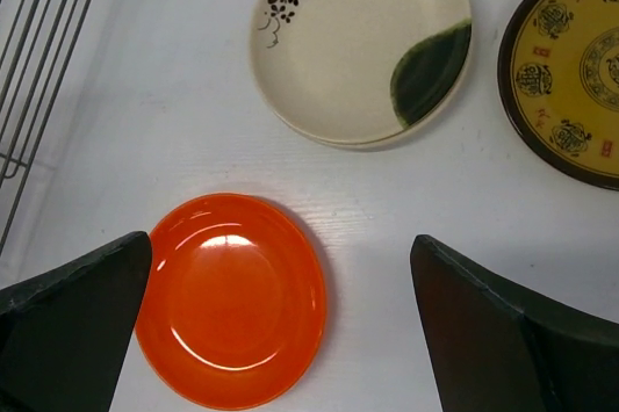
To grab the unloaded orange plate at x=234, y=301, do I steer left or right?
=> left
quick check: the cream plate at x=361, y=34 left or right of the tool tip
=> right
